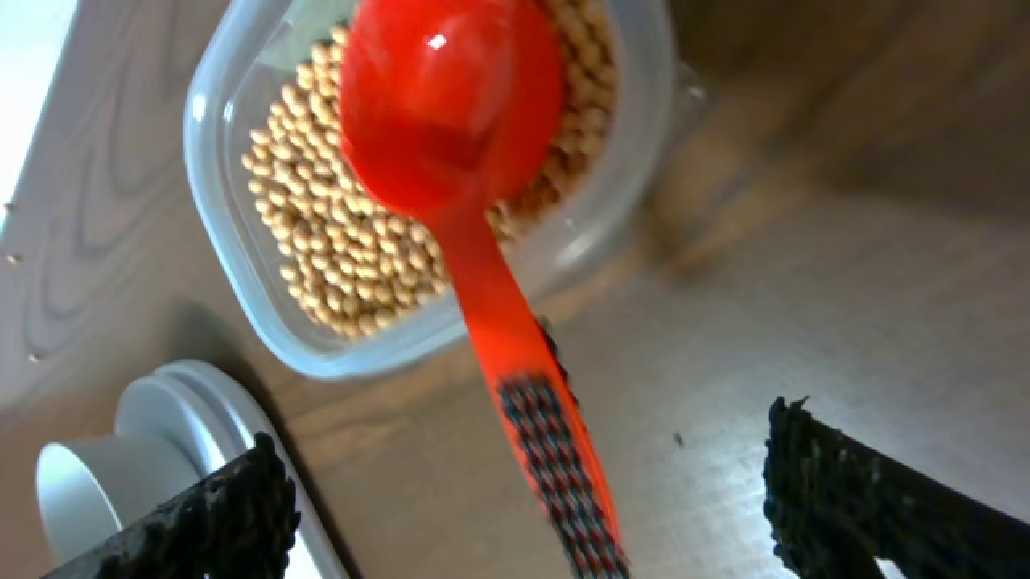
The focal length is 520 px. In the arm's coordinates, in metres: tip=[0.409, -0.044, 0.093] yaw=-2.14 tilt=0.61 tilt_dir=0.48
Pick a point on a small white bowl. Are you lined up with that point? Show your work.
Small white bowl: at (105, 476)
Where the gripper would land if lowered vertically: (566, 432)
Error right in the image ≈ -0.252 m
Error up in the image ≈ -0.084 m
Image right, in the arm's axes = (cos(yaw), sin(yaw)) = (cos(-2.14), sin(-2.14)) = (-0.539, -0.842)
Image up, in the arm's axes = (-sin(yaw), cos(yaw)) = (0.842, -0.539)
Move = error right · image right + error up · image up = -0.252 · (-0.539, -0.842) + (-0.084) · (0.842, -0.539) = (0.065, 0.257) m
Target = tip + move = (0.409, -0.044) + (0.065, 0.257) = (0.474, 0.213) m
Distance to move = √(0.065² + 0.257²) = 0.265 m
Lined up (within 0.02 m)? 0.265 ≥ 0.02, so no
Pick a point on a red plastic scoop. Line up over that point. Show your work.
Red plastic scoop: at (453, 87)
Where the gripper would land if lowered vertically: (566, 432)
Error right in the image ≈ -0.045 m
Error up in the image ≈ 0.082 m
Image right, in the arm's axes = (cos(yaw), sin(yaw)) = (cos(-2.14), sin(-2.14)) = (-0.539, -0.842)
Image up, in the arm's axes = (-sin(yaw), cos(yaw)) = (0.842, -0.539)
Move = error right · image right + error up · image up = -0.045 · (-0.539, -0.842) + 0.082 · (0.842, -0.539) = (0.093, -0.006) m
Target = tip + move = (0.409, -0.044) + (0.093, -0.006) = (0.502, -0.050) m
Distance to move = √(0.093² + (-0.006)²) = 0.093 m
Lined up before the move (within 0.02 m)? 0.093 ≥ 0.02, so no
